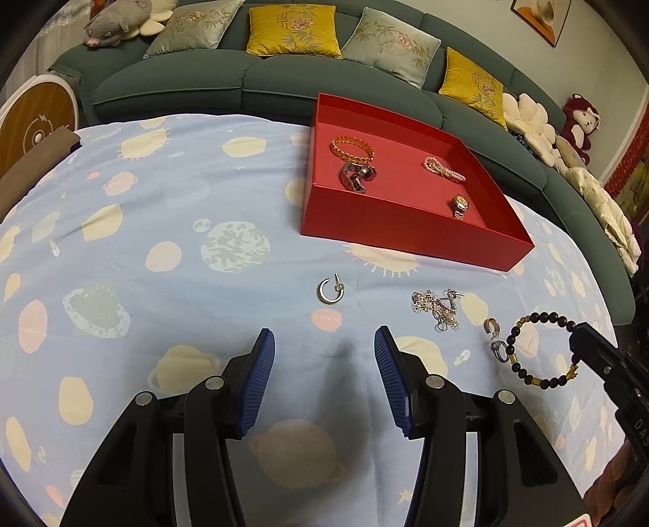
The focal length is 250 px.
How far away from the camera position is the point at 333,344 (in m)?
0.151

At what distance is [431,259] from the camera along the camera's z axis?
214 millimetres

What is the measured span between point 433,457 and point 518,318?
234 millimetres

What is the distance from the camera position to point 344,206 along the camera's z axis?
16.8 cm

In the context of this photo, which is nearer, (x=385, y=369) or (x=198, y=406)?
(x=198, y=406)

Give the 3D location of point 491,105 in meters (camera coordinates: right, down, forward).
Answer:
(0.842, -0.853, 0.861)

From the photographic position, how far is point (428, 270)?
8.08 inches

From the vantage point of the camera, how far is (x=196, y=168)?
0.214 metres

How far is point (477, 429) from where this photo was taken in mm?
62

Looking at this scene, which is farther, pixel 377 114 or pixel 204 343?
pixel 377 114

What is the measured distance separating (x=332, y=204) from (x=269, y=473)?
170 millimetres

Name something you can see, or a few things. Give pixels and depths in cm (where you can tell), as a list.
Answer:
- gold watch (460,206): 26.5 cm
- red box (406,227): 18.5 cm
- amber bracelet (352,148)
- hoop earring (331,290)
- pink pearl strand (444,170)
- dark bead bracelet (540,351)

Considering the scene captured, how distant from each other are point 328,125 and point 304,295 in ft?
0.927

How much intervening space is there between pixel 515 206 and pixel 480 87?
1036 mm

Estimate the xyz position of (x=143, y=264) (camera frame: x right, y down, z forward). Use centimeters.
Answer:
(-13.2, -0.6, 14.7)

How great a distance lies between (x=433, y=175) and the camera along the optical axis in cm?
31.7

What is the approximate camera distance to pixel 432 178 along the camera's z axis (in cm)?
31.1

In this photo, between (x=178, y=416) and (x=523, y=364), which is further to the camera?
(x=523, y=364)
